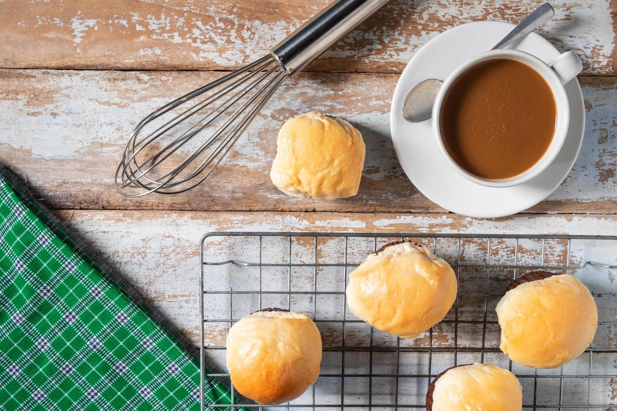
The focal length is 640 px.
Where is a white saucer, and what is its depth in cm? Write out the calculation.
Position in the image: (425, 144)
Edges: (451, 29), (497, 215)
Size in pixels = sqrt((497 - 451)**2 + (215 - 29)**2) = 192 px
Actual size ~ 14.6 cm
Distance = focal length * actual size / size in pixels = 640 * 14.6 / 192 = 48.7 cm
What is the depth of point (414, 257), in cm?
46.6
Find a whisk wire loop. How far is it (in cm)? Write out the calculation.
Position in the image: (178, 131)
Edges: (118, 190), (279, 65)
Size in pixels = sqrt((279 - 118)**2 + (190 - 65)**2) = 204 px
Actual size ~ 16.2 cm
Distance = focal length * actual size / size in pixels = 640 * 16.2 / 204 = 50.8 cm
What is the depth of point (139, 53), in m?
0.505
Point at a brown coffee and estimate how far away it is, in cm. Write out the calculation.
Position in the image: (498, 119)
Edges: (469, 172), (527, 66)
Size in pixels = sqrt((527 - 469)**2 + (172 - 66)**2) = 121 px
Actual size ~ 8.7 cm
Distance = focal length * actual size / size in pixels = 640 * 8.7 / 121 = 46.0 cm
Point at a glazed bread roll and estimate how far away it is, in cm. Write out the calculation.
Position in the image: (402, 289)
Edges: (346, 294), (455, 285)
Size in pixels = sqrt((455 - 346)**2 + (294 - 285)**2) = 109 px
Actual size ~ 7.9 cm
Distance = focal length * actual size / size in pixels = 640 * 7.9 / 109 = 46.4 cm
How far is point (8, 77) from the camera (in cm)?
50.8
